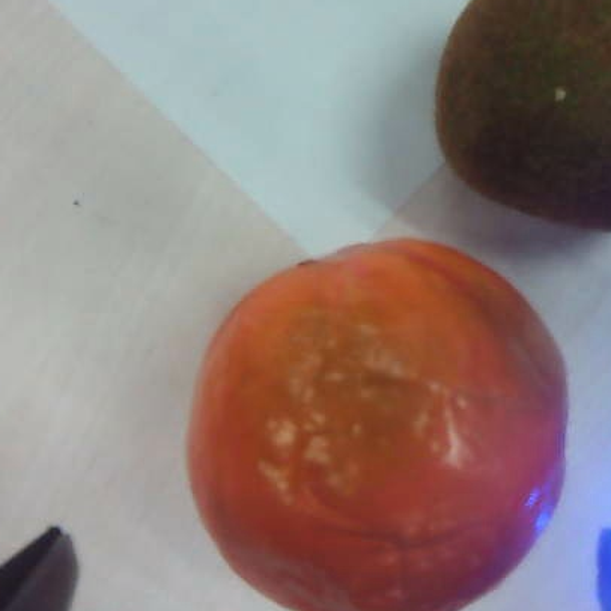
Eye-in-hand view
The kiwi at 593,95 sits 0.098 m from the gripper's fingertips.
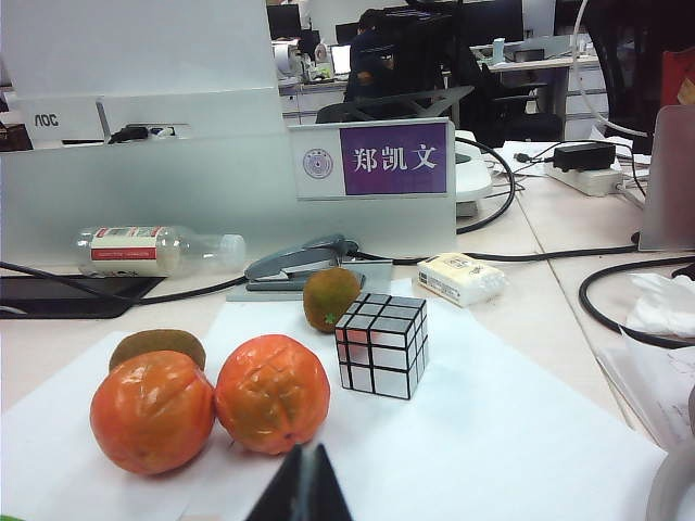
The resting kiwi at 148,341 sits 0.322 m from the gripper's fingertips.
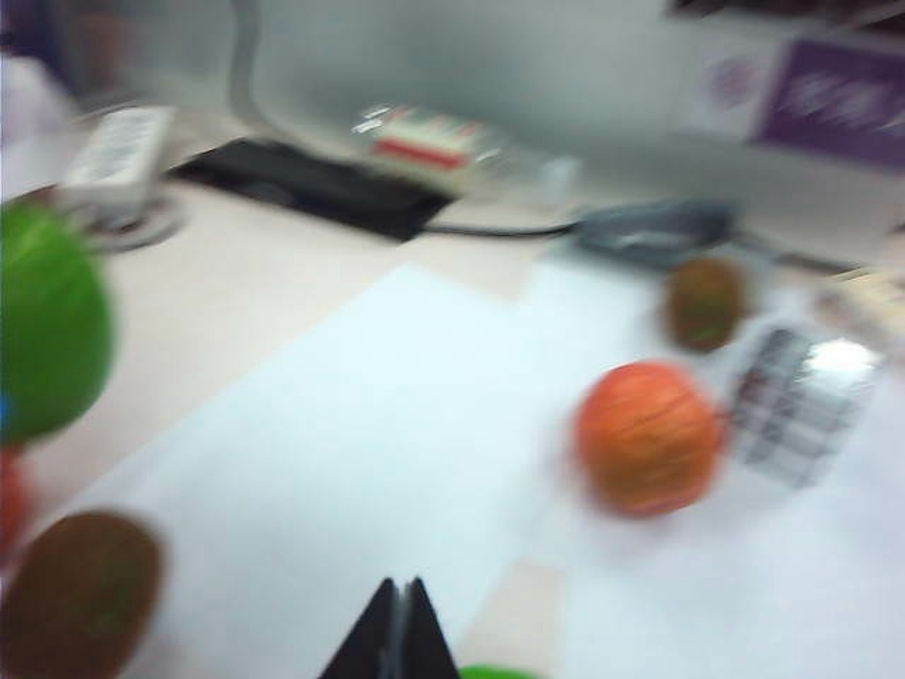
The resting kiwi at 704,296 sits 0.374 m from the gripper's fingertips.
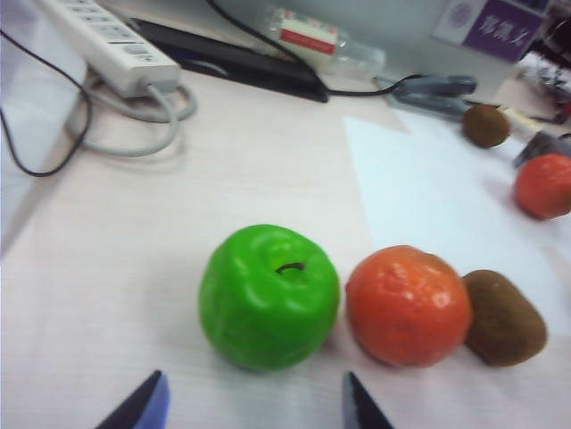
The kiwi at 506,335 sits 0.242 m from the gripper's fingertips.
